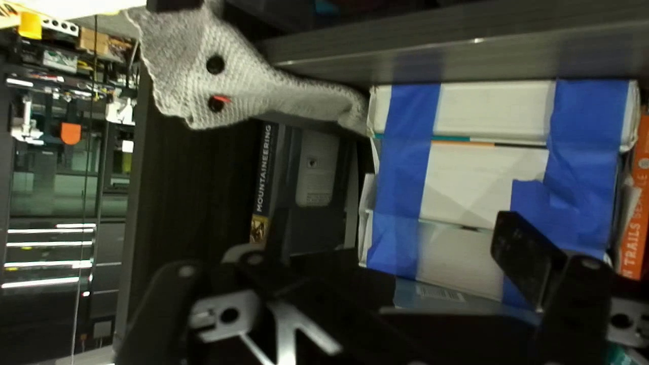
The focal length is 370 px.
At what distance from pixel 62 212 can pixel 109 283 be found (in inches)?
34.15

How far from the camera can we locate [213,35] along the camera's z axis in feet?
1.16

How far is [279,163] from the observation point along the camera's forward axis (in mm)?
561

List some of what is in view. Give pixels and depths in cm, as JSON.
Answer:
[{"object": "dark book marked MOUNTAINEERING", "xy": [263, 168], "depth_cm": 58.0}, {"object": "grey knitted animal", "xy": [243, 86], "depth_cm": 37.9}]

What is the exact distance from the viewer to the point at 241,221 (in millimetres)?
584

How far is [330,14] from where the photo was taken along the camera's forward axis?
69.4 centimetres

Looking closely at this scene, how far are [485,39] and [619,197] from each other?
0.517ft

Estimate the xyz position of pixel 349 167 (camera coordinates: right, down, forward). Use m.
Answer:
(0.043, -0.027, 0.654)

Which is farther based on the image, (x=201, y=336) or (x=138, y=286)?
(x=138, y=286)

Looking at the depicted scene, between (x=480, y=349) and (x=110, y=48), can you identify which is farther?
(x=110, y=48)

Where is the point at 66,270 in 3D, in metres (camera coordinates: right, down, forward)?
(-2.597, 0.885, 3.745)

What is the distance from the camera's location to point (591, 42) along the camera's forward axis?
21.6cm

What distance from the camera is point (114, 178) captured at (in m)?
3.92

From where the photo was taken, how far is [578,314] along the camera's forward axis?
0.284ft

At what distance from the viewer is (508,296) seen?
1.017ft

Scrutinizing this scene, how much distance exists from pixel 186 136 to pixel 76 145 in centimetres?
398.1

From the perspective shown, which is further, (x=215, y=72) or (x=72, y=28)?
(x=72, y=28)

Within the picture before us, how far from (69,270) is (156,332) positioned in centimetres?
454.6
